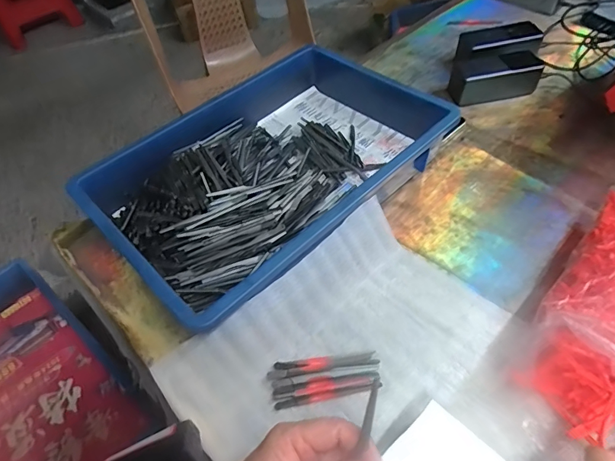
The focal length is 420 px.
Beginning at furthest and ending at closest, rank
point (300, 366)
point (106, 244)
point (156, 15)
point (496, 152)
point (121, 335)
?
point (156, 15), point (496, 152), point (106, 244), point (121, 335), point (300, 366)

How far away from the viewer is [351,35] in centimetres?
169.9

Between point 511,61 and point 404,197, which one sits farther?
point 511,61

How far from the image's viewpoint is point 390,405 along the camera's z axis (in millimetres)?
399

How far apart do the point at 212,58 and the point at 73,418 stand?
2.621 feet

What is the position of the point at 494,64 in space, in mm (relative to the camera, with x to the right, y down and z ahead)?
(294, -262, 659)

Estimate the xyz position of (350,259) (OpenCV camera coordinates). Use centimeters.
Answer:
(4.9, 3.3, 47.2)

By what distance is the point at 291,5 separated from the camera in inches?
37.98

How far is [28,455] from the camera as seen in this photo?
1.938 feet

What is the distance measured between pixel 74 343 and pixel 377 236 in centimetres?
55.1

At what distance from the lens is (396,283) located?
47.3cm

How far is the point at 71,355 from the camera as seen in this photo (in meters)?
0.688

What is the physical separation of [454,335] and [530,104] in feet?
1.403

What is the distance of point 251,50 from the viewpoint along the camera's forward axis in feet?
3.370

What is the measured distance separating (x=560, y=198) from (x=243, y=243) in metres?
0.410

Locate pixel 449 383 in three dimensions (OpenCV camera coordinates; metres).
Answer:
(0.137, 0.147, 0.402)

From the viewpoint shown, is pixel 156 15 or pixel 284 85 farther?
pixel 156 15

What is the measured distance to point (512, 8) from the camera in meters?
0.824

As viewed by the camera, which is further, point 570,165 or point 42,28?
point 42,28

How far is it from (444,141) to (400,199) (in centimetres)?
12.6

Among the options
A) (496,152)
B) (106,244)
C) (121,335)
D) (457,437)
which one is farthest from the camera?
(496,152)

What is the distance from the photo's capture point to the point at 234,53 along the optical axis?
40.00 inches

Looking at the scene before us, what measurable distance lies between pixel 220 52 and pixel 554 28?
70.3 centimetres
